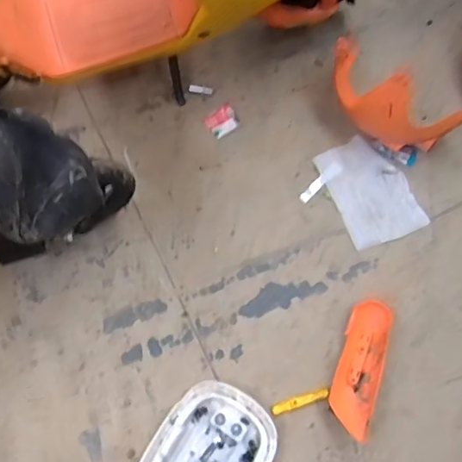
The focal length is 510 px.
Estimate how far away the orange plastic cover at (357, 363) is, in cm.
130.8
